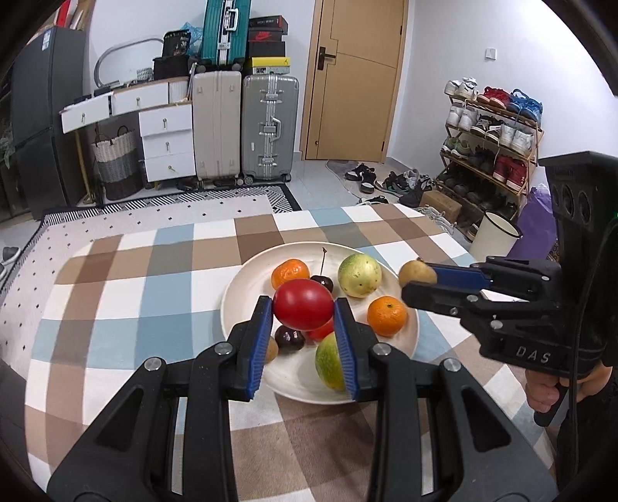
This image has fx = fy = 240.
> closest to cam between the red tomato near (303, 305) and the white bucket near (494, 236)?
the red tomato
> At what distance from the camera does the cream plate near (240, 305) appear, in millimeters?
276 millimeters
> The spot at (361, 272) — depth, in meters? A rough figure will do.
0.28 meters
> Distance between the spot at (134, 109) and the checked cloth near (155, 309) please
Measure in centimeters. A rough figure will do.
165 centimeters
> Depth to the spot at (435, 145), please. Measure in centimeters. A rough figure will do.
194 centimeters
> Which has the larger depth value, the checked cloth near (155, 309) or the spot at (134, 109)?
the spot at (134, 109)
